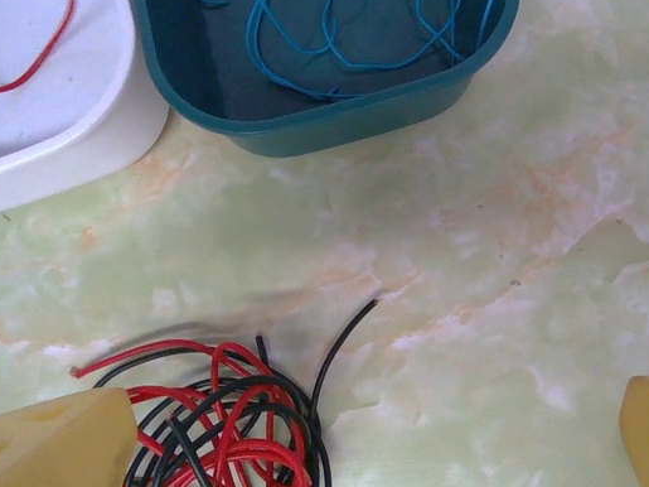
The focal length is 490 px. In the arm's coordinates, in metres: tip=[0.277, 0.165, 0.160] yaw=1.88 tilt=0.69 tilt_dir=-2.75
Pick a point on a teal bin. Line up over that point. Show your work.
Teal bin: at (203, 70)
Where the gripper would land: (399, 368)
Offset right in the image ≈ -0.098 m
Offset up in the image ≈ 0.155 m
Image right, in the arm's axes = (cos(yaw), sin(yaw)) = (cos(1.88), sin(1.88)) = (-0.304, 0.953)
Image up, in the arm's axes = (-sin(yaw), cos(yaw)) = (-0.953, -0.304)
Move = offset right * image right + offset up * image up = -0.098 * (-0.304, 0.953) + 0.155 * (-0.953, -0.304) = (-0.118, -0.141) m
Target = tip + move = (0.277, 0.165) + (-0.118, -0.141) = (0.159, 0.024) m
Distance to move = sqrt((-0.118)^2 + (-0.141)^2) = 0.184 m
Lined up to begin with (within 0.02 m)? 0.184 >= 0.02, so no
